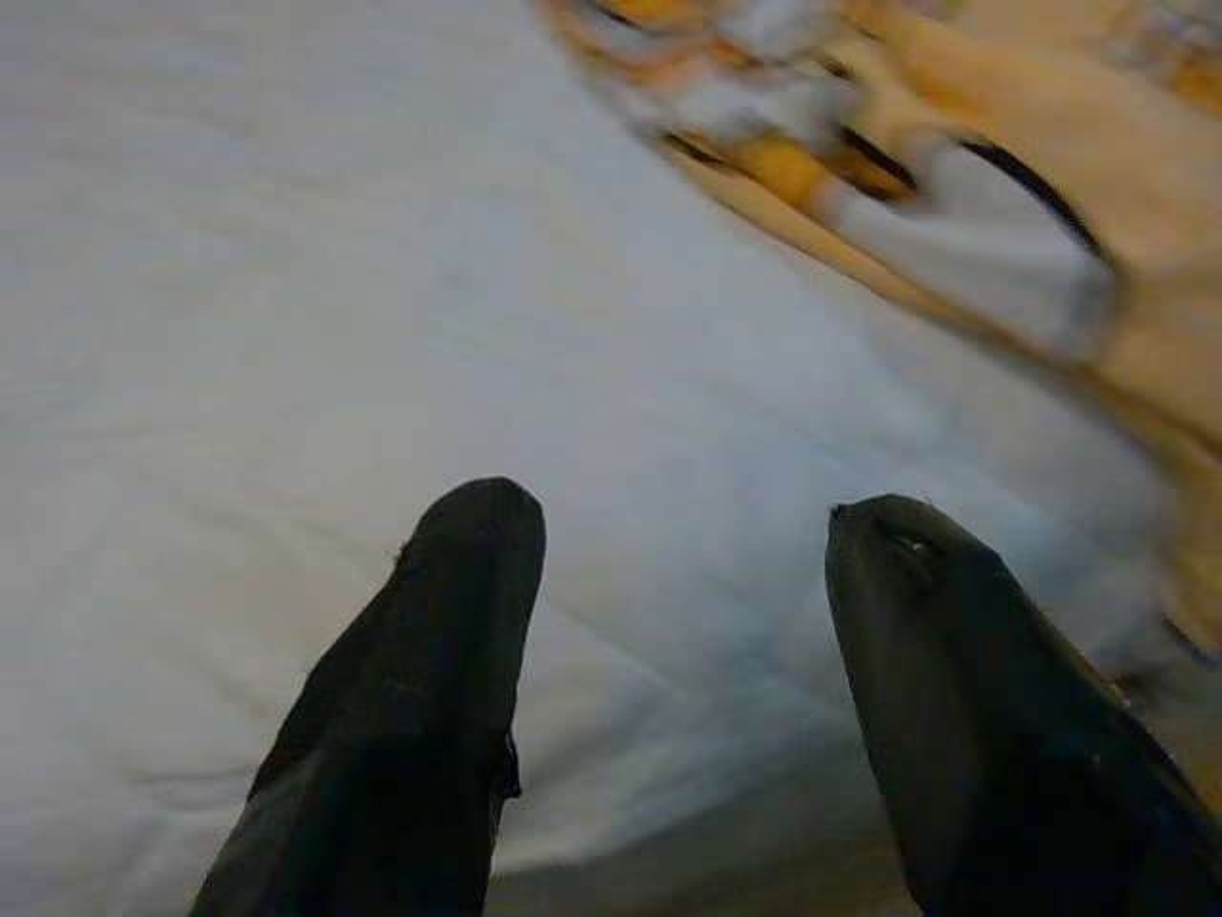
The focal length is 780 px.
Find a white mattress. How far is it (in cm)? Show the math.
Position in the image: (340, 262)
Endpoints: (582, 86), (582, 864)
Size in pixels = 864 - 86 = 778 px
Actual size ≈ 40.8 cm
Depth = focal length × actual size / size in pixels = 780 × 40.8 / 778 = 40.9 cm
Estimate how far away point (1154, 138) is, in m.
0.27
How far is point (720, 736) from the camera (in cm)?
30.7
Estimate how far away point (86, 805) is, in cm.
27.6
